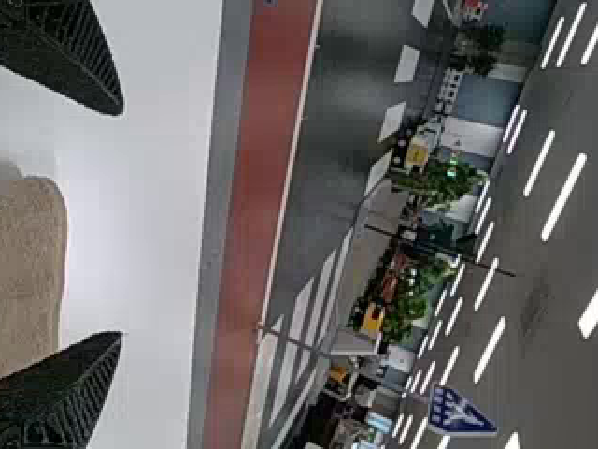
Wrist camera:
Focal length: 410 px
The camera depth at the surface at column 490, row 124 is 13.67 meters.
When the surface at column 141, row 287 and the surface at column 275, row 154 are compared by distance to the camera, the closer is the surface at column 141, row 287.
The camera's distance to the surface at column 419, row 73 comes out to 8.46 meters.
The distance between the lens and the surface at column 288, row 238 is 3.88 meters.
